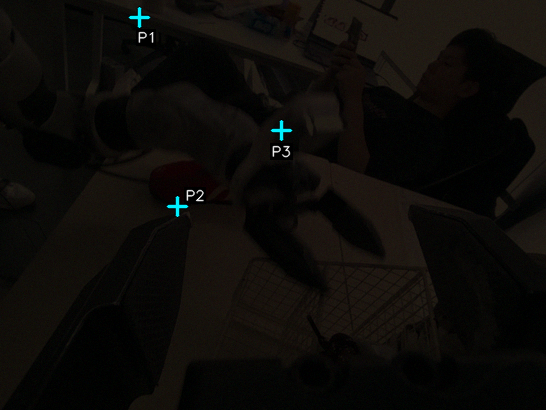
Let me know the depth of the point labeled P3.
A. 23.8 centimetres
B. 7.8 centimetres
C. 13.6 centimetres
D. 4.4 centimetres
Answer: A
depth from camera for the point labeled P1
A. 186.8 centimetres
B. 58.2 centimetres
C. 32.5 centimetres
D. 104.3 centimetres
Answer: D
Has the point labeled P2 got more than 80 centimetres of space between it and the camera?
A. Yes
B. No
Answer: B
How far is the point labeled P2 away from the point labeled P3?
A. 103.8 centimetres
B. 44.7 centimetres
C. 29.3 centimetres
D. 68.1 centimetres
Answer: C
